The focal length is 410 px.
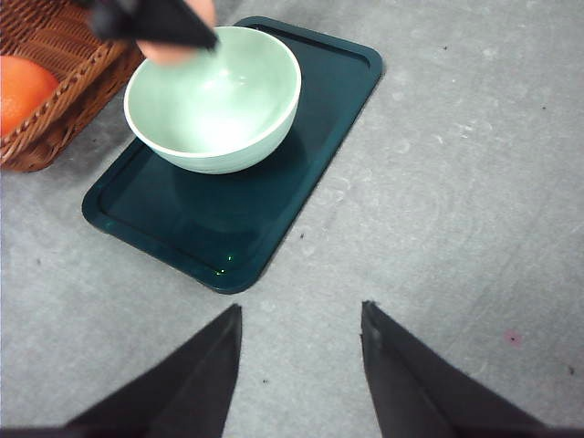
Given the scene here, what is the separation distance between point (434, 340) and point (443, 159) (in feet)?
0.486

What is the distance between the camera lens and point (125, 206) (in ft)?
1.096

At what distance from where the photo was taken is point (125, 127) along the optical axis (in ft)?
1.248

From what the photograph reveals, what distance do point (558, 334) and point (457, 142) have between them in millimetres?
163

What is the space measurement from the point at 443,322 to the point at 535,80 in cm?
24.5

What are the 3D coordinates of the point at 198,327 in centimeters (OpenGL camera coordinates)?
(-7.1, -7.6, -28.8)

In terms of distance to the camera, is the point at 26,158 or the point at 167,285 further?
the point at 26,158

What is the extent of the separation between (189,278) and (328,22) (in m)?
0.298

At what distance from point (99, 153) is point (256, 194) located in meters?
0.152

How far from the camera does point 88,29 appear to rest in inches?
17.24

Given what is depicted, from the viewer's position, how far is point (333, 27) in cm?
42.5

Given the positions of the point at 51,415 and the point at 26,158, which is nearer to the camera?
the point at 51,415

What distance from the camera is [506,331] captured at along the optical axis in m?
0.273

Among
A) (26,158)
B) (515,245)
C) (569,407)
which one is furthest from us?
(26,158)

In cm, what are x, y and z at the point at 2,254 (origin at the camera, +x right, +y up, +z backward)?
(-23.4, -2.9, -32.5)

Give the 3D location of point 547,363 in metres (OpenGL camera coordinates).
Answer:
(0.157, -0.092, -0.262)

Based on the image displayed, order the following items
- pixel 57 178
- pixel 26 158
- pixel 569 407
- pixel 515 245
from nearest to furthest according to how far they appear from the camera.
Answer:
1. pixel 569 407
2. pixel 515 245
3. pixel 26 158
4. pixel 57 178

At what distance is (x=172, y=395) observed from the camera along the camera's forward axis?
0.250 ft

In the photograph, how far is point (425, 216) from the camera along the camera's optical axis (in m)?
0.317

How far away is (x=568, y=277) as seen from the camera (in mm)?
287

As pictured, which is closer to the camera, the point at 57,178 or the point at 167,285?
the point at 167,285

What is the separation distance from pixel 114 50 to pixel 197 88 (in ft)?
0.235

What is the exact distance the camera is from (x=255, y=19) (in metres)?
0.431
